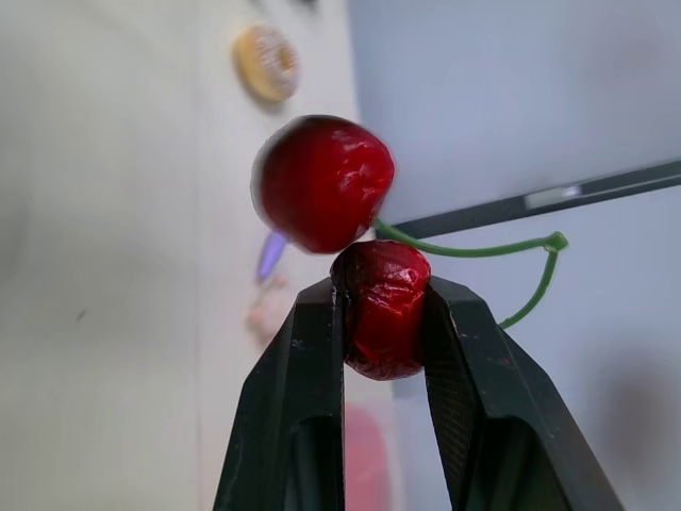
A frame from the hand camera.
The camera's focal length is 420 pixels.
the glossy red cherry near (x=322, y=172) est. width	2.7 centimetres
